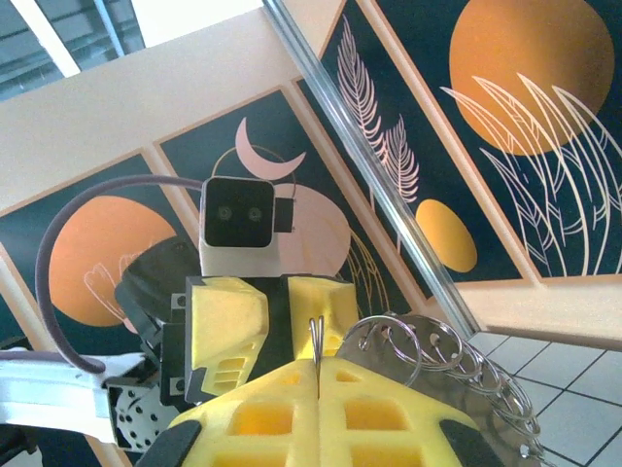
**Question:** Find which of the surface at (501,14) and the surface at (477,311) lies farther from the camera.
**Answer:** The surface at (477,311)

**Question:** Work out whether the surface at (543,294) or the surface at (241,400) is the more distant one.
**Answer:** The surface at (543,294)

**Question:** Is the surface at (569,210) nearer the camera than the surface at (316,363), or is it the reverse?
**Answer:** The surface at (316,363)

